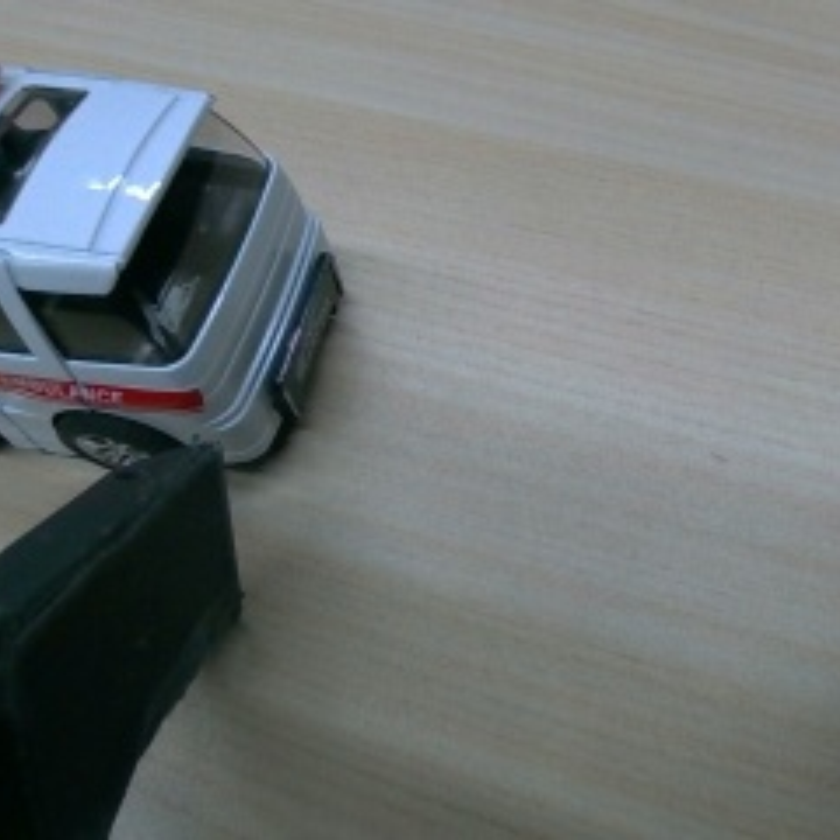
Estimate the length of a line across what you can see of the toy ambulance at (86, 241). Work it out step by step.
Real span ≈ 4.8 cm
Edges: (53, 448), (112, 79)
Apparent span = √((112 − 53)² + (448 − 79)²) = 374 px
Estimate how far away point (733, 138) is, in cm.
13.7
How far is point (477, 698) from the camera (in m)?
0.09
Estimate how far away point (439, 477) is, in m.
0.11
